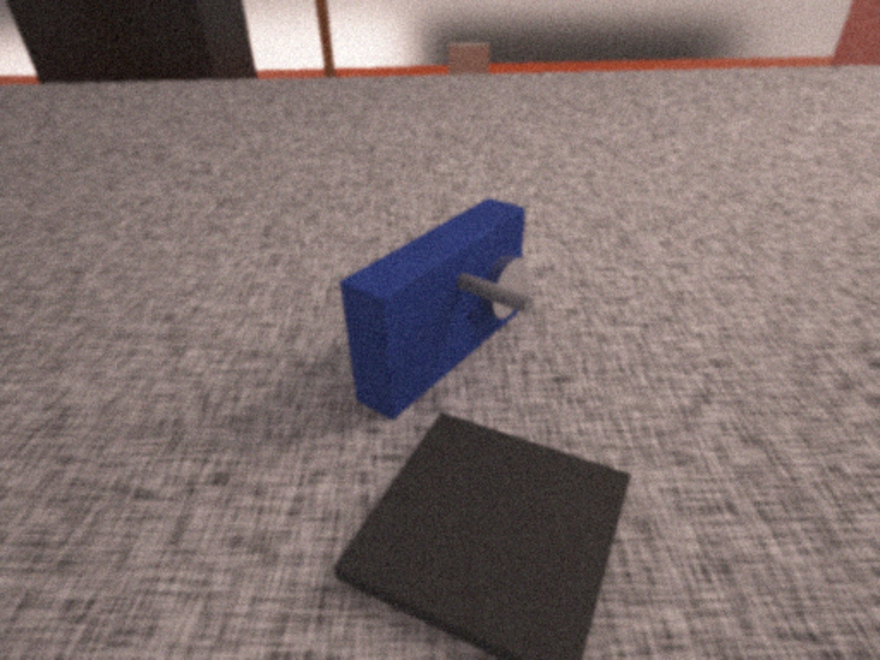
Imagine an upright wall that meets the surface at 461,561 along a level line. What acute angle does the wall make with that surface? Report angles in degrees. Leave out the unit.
90
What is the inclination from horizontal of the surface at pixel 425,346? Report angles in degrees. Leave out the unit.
90
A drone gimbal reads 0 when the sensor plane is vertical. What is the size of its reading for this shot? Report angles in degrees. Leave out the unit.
35
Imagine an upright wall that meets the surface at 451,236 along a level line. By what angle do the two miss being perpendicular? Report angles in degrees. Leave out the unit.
0
